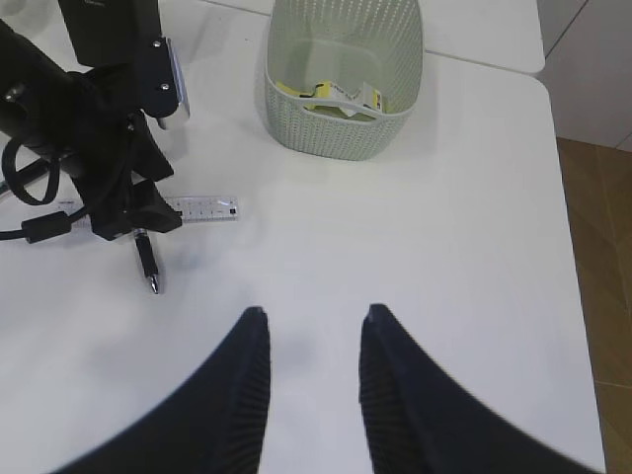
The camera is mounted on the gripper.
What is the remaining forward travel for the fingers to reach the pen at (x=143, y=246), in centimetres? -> 28.3 centimetres
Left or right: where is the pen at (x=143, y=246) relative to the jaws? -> left
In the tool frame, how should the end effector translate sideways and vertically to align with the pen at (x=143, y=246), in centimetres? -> 14.3 centimetres left and 12.5 centimetres down
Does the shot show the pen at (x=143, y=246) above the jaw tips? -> yes
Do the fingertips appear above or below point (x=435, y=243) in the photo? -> below
